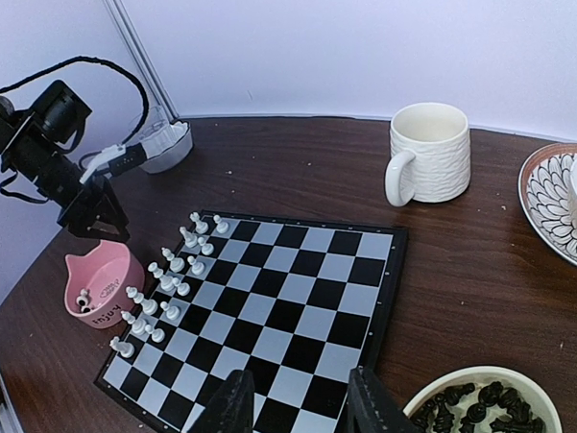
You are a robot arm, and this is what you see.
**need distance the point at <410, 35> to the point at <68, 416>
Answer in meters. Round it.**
Approx. 0.70 meters.

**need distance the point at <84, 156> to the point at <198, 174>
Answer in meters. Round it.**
Approx. 0.36 meters.

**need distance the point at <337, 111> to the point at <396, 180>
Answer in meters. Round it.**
Approx. 0.32 meters.

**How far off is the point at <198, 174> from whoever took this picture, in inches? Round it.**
Approx. 22 inches.

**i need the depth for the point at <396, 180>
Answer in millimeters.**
Approx. 323 millimeters.

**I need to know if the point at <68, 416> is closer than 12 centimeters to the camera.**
No.

